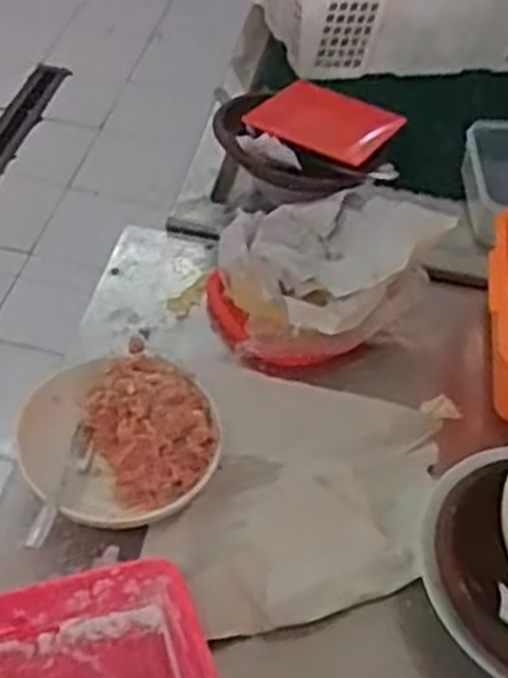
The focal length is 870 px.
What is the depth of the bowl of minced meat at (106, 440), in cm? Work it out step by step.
Edge pixels: (16, 440), (221, 440)
True span ~ 17.2 cm
Apparent span = 221 - 16 = 205 px
Depth = focal length * true span / apparent span = 870 * 17.2 / 205 = 73.0 cm
